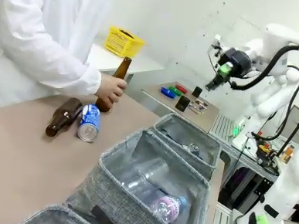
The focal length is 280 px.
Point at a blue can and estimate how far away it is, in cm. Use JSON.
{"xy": [89, 122], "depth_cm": 69.2}
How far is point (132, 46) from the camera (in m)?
2.23
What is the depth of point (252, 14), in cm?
278.1
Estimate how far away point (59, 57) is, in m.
0.65
